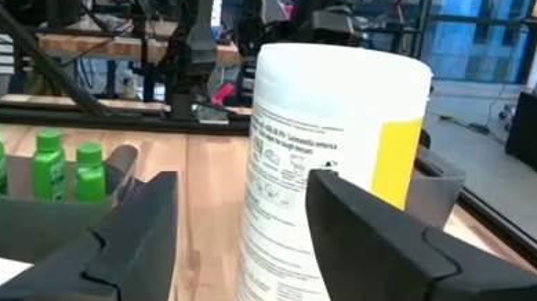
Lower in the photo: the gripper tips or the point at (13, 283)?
The point at (13, 283) is lower in the photo.
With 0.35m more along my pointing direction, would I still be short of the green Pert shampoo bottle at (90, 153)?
no
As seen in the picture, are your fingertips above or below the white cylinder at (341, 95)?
The fingertips appear below the white cylinder at (341, 95) in the picture.
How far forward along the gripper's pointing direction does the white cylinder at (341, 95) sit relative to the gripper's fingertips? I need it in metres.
Close to 0.134m.
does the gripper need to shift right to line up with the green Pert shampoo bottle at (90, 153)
no
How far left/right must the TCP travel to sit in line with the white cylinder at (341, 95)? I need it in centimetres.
About 6.0cm to the right.
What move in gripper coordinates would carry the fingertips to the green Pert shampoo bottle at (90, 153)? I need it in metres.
You'd move 0.116m to the left, 0.112m down and 0.265m forward.
